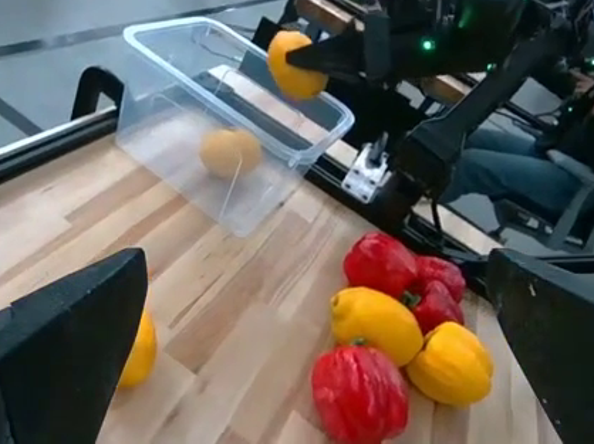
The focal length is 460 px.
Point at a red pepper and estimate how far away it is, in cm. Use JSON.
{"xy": [360, 395], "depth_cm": 38.8}
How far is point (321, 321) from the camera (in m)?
0.505
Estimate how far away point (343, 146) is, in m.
0.830
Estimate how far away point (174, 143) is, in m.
0.529
